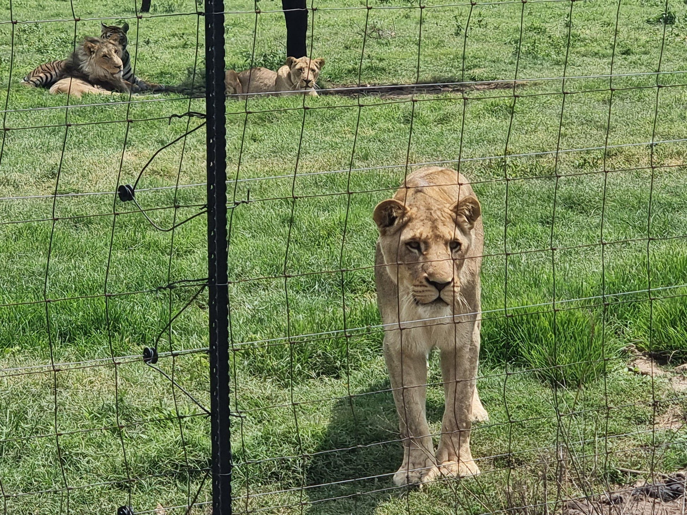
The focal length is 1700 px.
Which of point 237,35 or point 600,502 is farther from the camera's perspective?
point 237,35

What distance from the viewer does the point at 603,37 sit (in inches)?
1128

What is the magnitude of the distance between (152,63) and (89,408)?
799 inches

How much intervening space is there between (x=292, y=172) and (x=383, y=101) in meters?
5.21

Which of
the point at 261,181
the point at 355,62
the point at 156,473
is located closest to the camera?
the point at 156,473

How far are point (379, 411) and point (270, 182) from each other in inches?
265

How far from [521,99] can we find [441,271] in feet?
44.4

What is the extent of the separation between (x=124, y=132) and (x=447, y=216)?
36.3 feet

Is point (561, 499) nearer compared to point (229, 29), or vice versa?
point (561, 499)

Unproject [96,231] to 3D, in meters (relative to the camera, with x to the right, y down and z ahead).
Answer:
(-1.97, -0.21, 13.55)

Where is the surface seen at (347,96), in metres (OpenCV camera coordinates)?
(0.06, -2.22, 23.41)

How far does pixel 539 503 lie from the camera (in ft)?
22.0

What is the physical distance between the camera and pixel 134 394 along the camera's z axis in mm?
9219

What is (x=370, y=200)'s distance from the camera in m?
14.4

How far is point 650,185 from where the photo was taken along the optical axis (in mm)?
15016

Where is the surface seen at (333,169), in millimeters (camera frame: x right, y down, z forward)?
(-95, -860, 16641)

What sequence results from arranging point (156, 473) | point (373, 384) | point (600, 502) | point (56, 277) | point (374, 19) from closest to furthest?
point (600, 502), point (156, 473), point (373, 384), point (56, 277), point (374, 19)

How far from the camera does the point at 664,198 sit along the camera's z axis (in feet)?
46.8

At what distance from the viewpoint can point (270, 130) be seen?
63.0ft

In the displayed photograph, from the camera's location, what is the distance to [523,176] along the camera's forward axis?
15766 mm

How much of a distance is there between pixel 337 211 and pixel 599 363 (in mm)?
4876

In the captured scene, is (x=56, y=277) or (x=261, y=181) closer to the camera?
(x=56, y=277)

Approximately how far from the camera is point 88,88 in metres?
25.8
